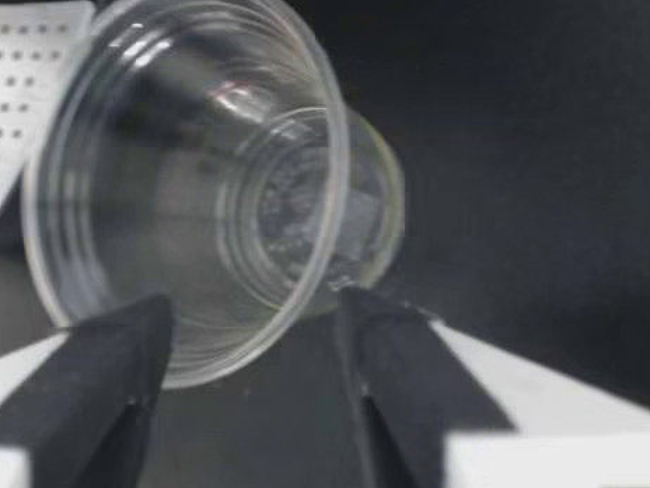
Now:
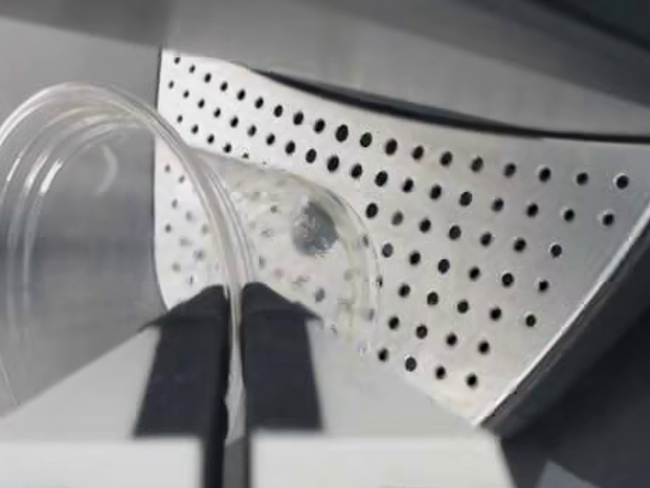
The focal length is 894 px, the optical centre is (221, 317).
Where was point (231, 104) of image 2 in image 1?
out of view
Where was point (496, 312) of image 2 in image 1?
out of view
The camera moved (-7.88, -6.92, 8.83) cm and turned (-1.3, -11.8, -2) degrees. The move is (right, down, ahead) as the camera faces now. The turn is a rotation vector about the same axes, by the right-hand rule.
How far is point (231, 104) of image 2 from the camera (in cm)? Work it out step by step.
In image 1: out of view, so can't triangulate
Depth by eye ≈ 28.1 cm
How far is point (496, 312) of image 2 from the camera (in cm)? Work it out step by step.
In image 1: out of view, so can't triangulate
Depth by eye ≈ 22.1 cm
